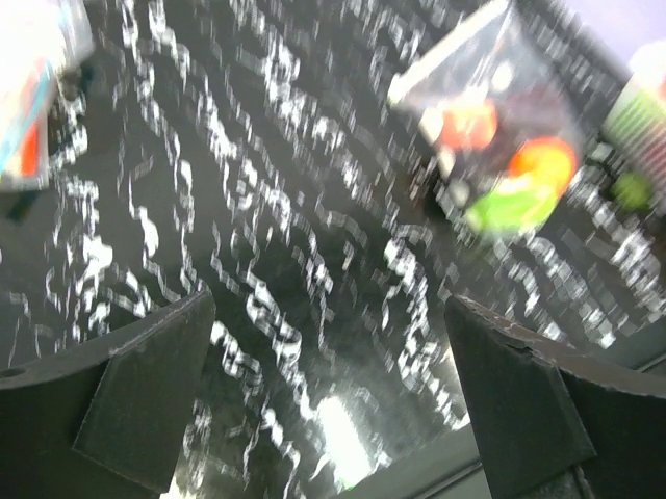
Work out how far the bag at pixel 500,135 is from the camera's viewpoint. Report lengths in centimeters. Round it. 49 centimeters
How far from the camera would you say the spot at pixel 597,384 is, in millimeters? 71 millimeters
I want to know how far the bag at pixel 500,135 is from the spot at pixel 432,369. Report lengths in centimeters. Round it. 29 centimeters
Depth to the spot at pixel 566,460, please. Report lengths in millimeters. 73 millimeters
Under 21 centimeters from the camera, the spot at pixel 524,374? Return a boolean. True
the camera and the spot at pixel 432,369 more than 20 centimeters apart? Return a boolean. True
